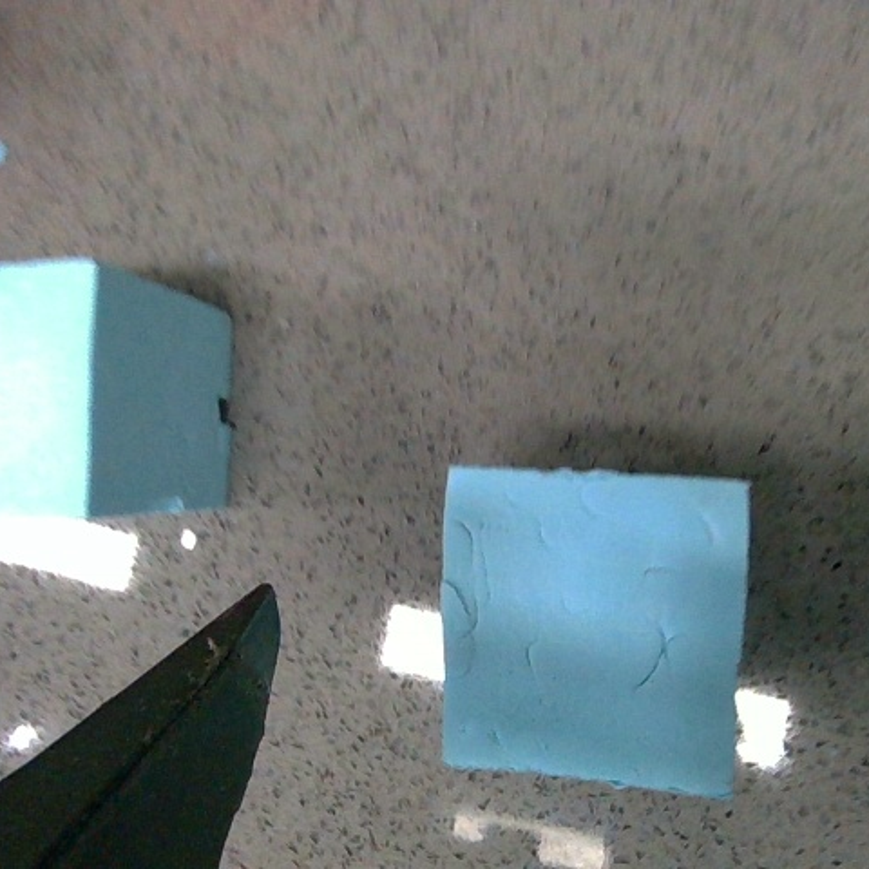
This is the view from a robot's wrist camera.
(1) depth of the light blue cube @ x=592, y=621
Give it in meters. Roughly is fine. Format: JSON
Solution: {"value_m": 0.14}
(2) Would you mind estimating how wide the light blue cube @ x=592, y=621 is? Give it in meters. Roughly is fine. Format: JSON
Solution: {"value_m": 0.06}
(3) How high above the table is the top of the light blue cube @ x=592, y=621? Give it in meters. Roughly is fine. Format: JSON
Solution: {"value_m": 0.06}
